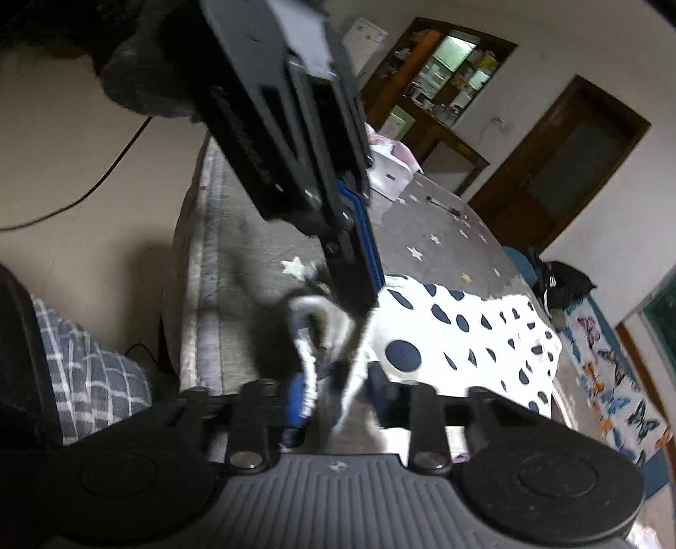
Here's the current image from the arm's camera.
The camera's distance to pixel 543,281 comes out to 4.7 feet.
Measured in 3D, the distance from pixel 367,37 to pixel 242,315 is 15.5 feet.
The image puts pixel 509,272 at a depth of 2.0 feet.
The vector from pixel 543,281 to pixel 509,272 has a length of 3.6 feet.
